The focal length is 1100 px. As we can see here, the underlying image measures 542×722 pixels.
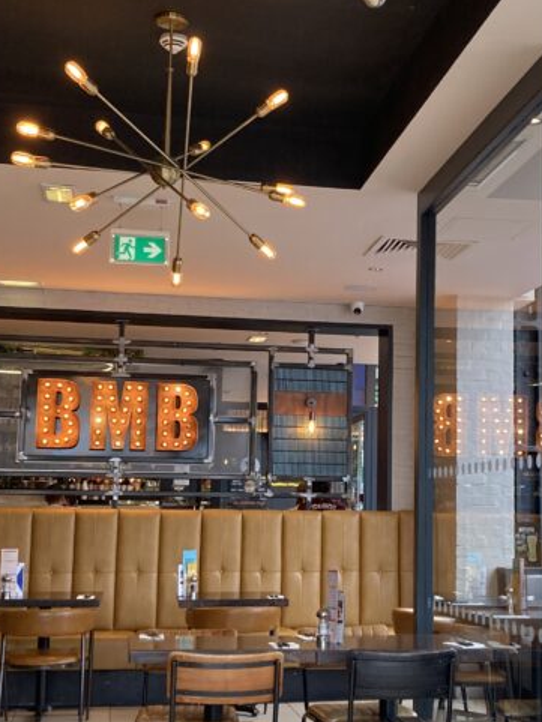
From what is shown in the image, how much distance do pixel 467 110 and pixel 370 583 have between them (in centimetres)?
491

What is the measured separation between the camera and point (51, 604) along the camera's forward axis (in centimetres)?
738

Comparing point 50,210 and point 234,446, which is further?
point 234,446

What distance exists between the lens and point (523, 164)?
4.64 meters

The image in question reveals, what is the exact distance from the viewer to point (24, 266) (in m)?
8.90

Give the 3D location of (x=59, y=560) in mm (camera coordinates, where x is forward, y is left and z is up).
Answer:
(8496, 1614, -1531)

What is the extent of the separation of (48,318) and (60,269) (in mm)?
1126

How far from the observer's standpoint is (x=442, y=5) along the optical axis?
188 inches

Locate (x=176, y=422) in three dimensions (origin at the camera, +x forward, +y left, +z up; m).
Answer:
(9.61, 0.82, -0.54)

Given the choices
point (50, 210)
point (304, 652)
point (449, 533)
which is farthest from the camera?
point (50, 210)

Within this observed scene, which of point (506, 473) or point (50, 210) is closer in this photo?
point (506, 473)

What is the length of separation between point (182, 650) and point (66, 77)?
3.05 metres

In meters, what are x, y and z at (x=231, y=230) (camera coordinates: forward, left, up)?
(7.44, 0.26, 0.88)

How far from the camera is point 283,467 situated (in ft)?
31.2

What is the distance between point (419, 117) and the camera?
203 inches

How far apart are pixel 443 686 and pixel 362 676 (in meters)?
0.36

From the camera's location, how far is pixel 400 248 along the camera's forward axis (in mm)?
7783

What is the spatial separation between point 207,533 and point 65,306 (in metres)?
2.57

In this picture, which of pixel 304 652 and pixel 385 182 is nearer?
pixel 304 652

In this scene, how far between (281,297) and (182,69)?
4327mm

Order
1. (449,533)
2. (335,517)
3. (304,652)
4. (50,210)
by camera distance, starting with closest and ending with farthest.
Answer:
(304,652) < (449,533) < (50,210) < (335,517)

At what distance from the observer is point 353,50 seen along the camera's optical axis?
5400mm

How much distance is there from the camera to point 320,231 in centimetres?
740
